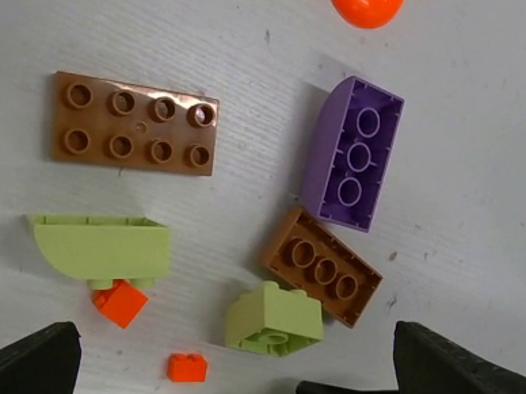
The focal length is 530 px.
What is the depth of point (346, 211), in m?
0.249
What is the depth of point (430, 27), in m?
0.270
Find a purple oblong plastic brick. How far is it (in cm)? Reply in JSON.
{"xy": [359, 118], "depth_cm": 24.4}
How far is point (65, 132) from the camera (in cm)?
19.1
